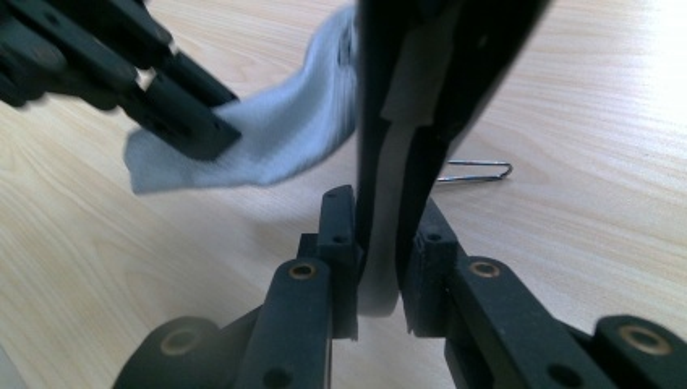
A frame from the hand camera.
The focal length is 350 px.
> For this image, is point 297,119 less than 35 cm away from the camera? Answer yes or no.
yes
> Quick one: point 242,310 nearer the lens than point 431,315? Answer yes or no.
no
> Camera distance of point 245,243? Report lengths in cm.
21.0 cm
